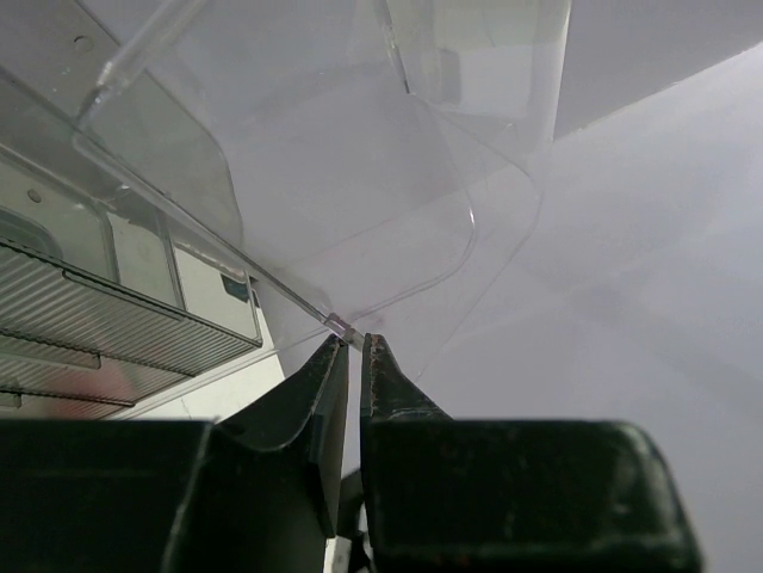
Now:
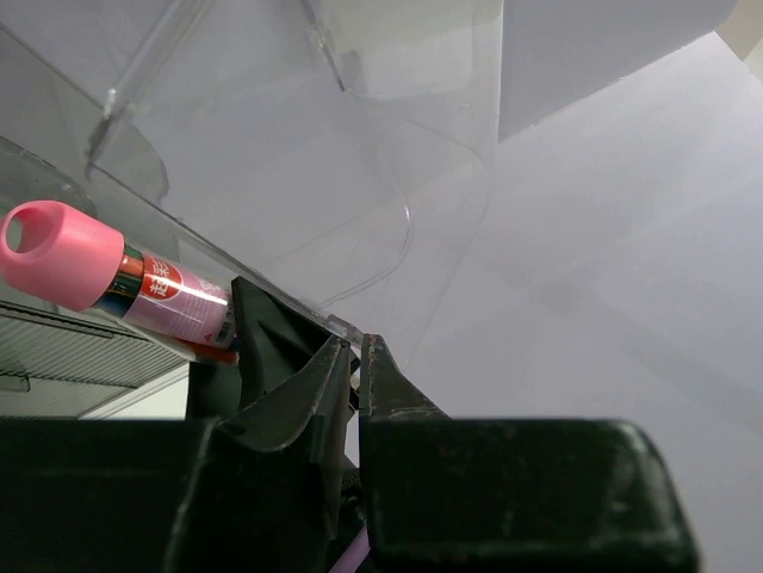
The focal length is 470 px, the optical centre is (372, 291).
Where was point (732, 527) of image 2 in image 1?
out of view
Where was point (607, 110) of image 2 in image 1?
[672, 109]
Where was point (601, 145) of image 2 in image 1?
[664, 145]
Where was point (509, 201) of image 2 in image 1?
[564, 201]
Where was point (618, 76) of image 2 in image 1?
[685, 74]
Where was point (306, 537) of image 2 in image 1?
on the gripper
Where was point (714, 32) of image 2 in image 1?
out of view
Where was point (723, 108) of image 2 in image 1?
out of view
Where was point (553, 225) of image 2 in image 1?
[610, 227]
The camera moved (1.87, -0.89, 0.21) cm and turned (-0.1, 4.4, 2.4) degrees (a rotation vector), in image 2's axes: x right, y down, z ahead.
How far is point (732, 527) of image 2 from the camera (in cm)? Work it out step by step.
Same point in image 1: out of view, so can't triangulate
Depth ≈ 60.0 cm
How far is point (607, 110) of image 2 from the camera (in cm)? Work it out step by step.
Same point in image 1: (672, 109)
Lens distortion: small
With the camera's turn undone = (672, 109) rotated by (0.1, -4.4, -2.4) degrees = (616, 105)
Shift in x = 616 - 607 = 9 px, too small to triangulate
Depth ≈ 77.2 cm
